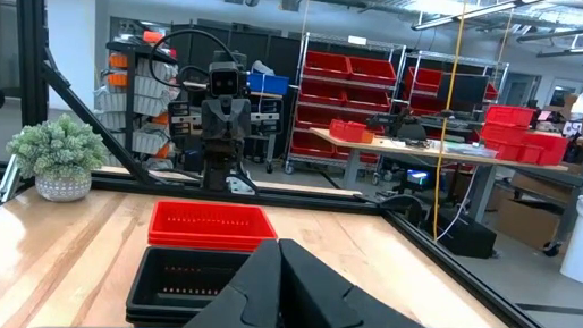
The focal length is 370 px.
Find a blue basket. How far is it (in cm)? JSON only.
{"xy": [270, 84], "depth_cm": 417.7}
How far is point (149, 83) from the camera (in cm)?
260.3
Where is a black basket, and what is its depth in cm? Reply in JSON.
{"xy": [183, 275], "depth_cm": 39.7}
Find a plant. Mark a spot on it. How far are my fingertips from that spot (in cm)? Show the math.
Where the fingertips would meet: at (279, 254), depth ≈ 10.9 cm
Plant: at (59, 149), depth ≈ 59.5 cm
Ahead = object depth - fingertip depth = 59.5 - 10.9 = 48.6 cm
Right of the fingertips ≈ -30.9 cm
Down from the fingertips ≈ -8.6 cm
Total distance = √(ahead² + right² + down²) = √(48.6² + (-30.9)² + (-8.6)²) = 58.2 cm
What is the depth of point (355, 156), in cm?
281.5
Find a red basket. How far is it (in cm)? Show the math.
Position in the image: (328, 65)
Opposite edges: (306, 62), (348, 68)
Size in the image = √((348 - 306)² + (68 - 62)²) = 42 px
Physical size ≈ 51.3 cm
Depth = focal length × physical size / size in the image = 370 × 51.3 / 42 = 451.9 cm
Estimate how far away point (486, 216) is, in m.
3.550
